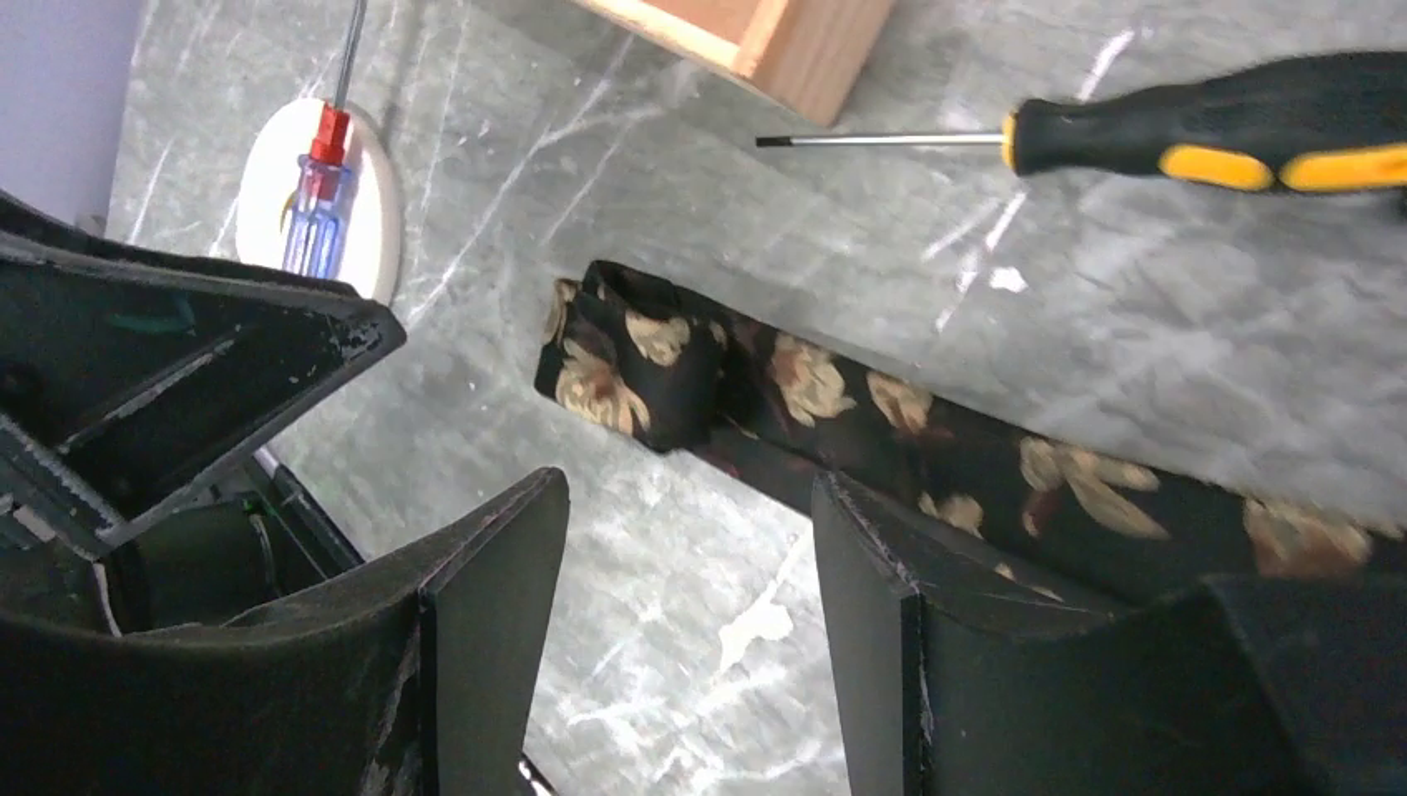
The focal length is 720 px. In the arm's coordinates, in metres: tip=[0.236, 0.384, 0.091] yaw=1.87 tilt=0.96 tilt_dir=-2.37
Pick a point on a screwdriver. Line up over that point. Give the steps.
Screwdriver: at (1291, 125)
Spot straight below the gripper: (823, 451)
Offset right in the image ≈ 0.101 m
Offset up in the image ≈ 0.070 m
Image right, in the arm's axes = (cos(yaw), sin(yaw)) = (cos(1.87), sin(1.87)) = (-0.295, 0.956)
Image up, in the arm's axes = (-sin(yaw), cos(yaw)) = (-0.956, -0.295)
Move = offset right * image right + offset up * image up = 0.101 * (-0.295, 0.956) + 0.070 * (-0.956, -0.295) = (-0.097, 0.076) m
Goal = tip + move = (0.236, 0.384) + (-0.097, 0.076) = (0.139, 0.460) m
Length of the move = sqrt((-0.097)^2 + 0.076^2) = 0.123 m
Lined up before moving (within 0.02 m)? 0.123 >= 0.02, so no
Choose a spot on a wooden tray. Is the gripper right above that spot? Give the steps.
Wooden tray: at (788, 48)
Spot straight below the gripper: (823, 451)
Offset right in the image ≈ 0.005 m (measured in the arm's xy plane; from this camera angle, the point appears left of the landing spot)
Offset up in the image ≈ 0.100 m
Image right, in the arm's axes = (cos(yaw), sin(yaw)) = (cos(1.87), sin(1.87)) = (-0.295, 0.956)
Image up, in the arm's axes = (-sin(yaw), cos(yaw)) = (-0.956, -0.295)
Move = offset right * image right + offset up * image up = 0.005 * (-0.295, 0.956) + 0.100 * (-0.956, -0.295) = (-0.097, -0.025) m
Goal = tip + move = (0.236, 0.384) + (-0.097, -0.025) = (0.139, 0.359) m
Length of the move = sqrt((-0.097)^2 + (-0.025)^2) = 0.100 m
Lined up (within 0.02 m)? 0.100 >= 0.02, so no
